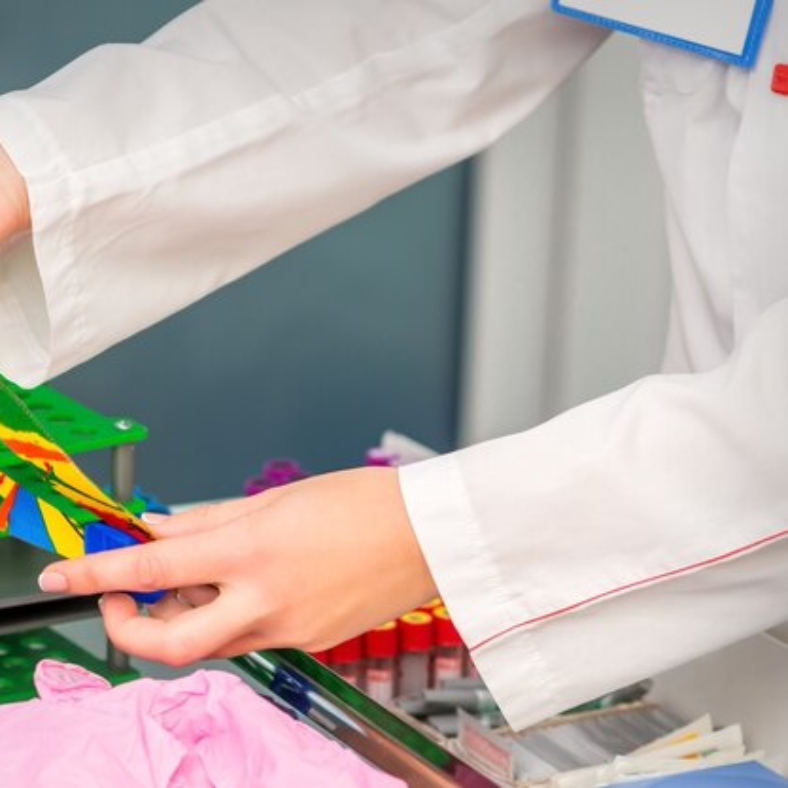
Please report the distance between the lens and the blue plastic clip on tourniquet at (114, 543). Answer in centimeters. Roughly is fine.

about 109 centimeters

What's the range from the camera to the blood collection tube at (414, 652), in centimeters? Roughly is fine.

about 137 centimeters

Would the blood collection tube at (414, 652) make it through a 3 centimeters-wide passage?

yes

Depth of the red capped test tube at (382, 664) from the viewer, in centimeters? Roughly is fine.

about 136 centimeters

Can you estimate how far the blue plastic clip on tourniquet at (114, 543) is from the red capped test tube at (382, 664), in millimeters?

about 315 millimeters

